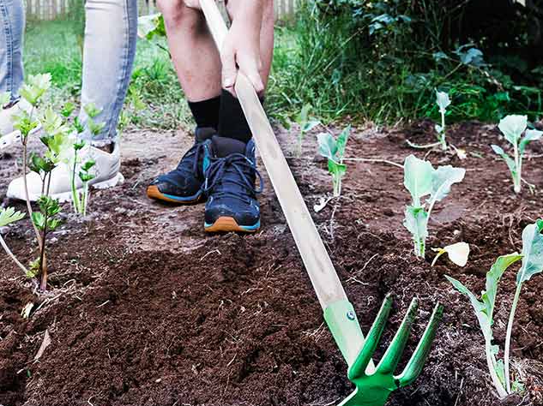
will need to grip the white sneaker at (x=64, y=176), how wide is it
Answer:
0.08 m
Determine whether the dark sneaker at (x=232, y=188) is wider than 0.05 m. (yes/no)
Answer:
yes
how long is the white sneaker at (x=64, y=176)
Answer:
0.27 m
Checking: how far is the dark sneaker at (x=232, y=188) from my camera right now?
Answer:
1.96 m
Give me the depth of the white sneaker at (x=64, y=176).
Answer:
2.12 m
